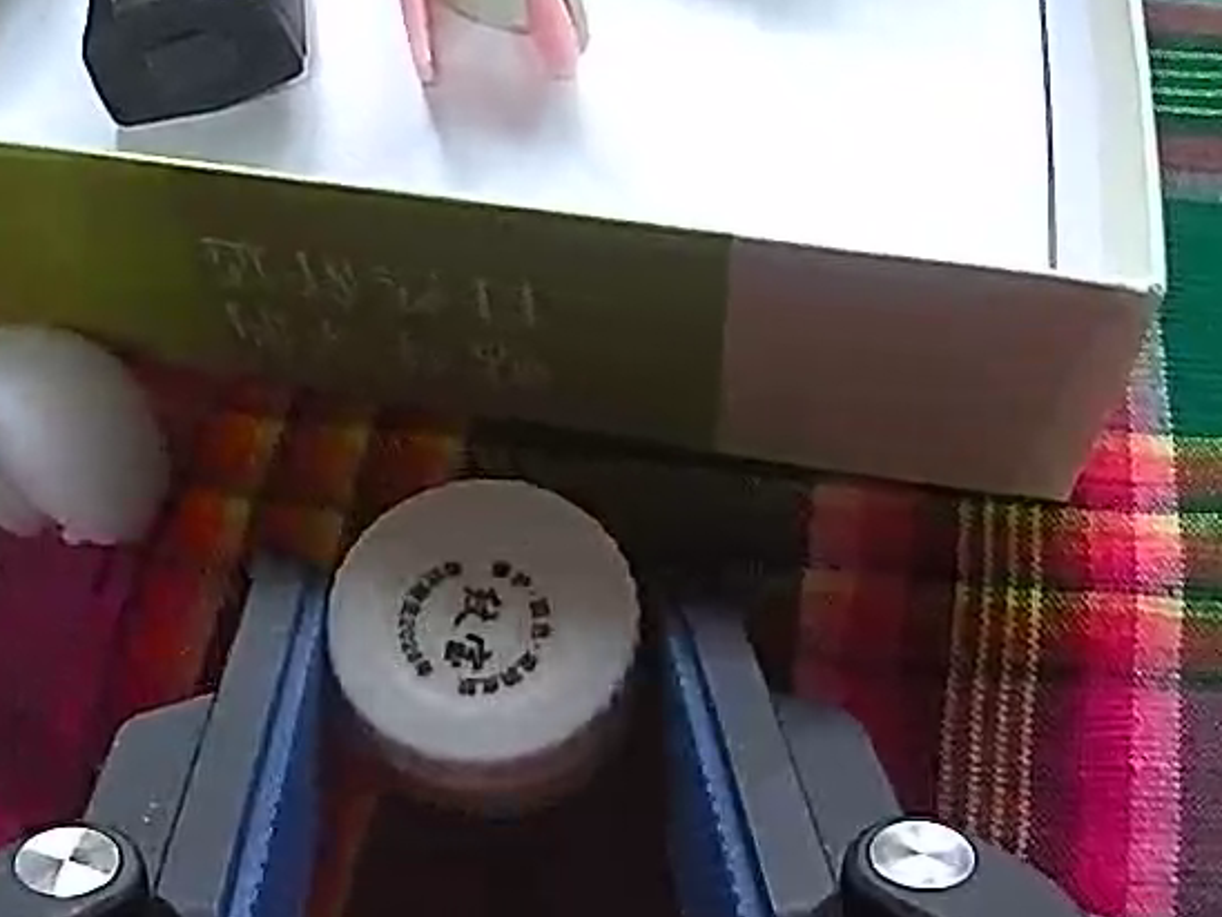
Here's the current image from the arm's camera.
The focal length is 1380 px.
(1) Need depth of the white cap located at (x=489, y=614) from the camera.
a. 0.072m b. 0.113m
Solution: b
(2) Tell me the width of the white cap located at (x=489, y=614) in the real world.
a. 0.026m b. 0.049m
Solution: a
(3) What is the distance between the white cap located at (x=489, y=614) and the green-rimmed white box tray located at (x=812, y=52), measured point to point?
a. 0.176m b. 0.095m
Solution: b
